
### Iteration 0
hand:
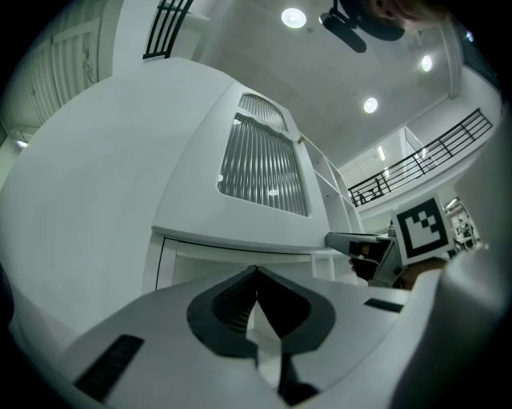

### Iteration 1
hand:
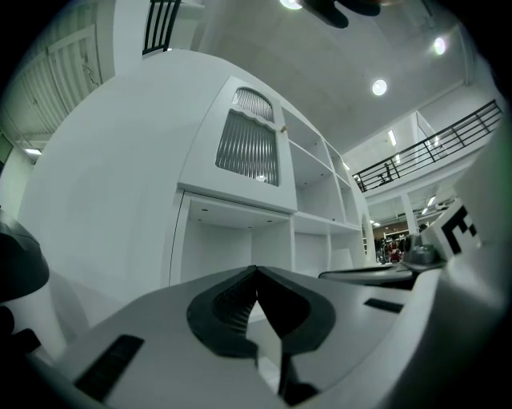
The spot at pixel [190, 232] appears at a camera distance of 16.3 inches.
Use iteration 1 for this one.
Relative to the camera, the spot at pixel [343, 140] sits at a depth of 144.5 inches.
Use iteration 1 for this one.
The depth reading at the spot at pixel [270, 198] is 11.4 inches.
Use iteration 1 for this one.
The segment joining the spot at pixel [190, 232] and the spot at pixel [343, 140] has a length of 215.5 inches.
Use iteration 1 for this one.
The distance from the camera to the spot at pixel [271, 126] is 15.6 inches.
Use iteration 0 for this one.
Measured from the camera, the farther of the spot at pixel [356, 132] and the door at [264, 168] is the spot at pixel [356, 132].
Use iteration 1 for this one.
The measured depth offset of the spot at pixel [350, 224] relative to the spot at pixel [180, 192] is 14.7 inches.
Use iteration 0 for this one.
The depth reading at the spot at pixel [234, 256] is 6.1 inches.
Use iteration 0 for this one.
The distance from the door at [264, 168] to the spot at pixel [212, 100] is 40.5 inches.
